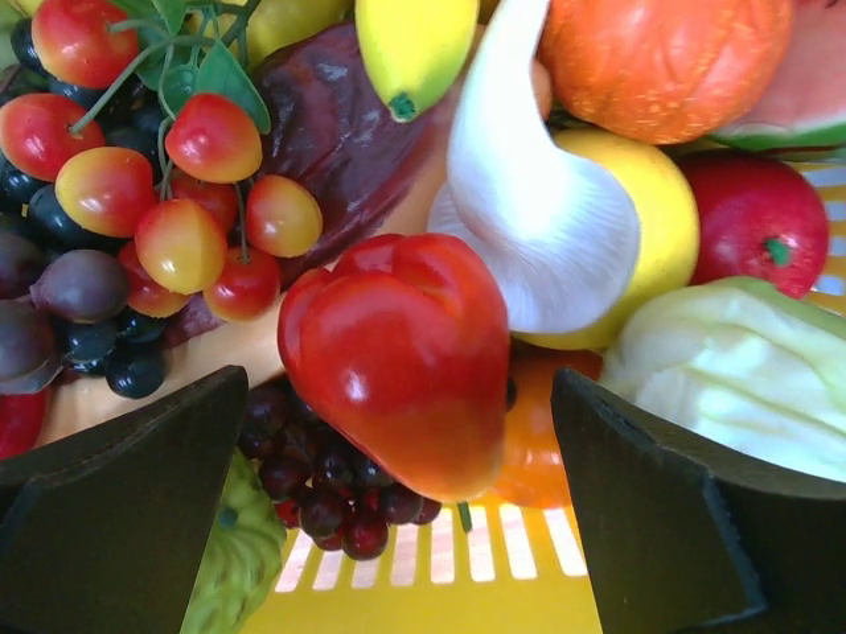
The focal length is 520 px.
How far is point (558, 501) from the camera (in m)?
0.204
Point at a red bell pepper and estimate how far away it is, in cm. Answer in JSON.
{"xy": [394, 340], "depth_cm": 11.6}
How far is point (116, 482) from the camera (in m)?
0.086
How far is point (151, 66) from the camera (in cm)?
14.7
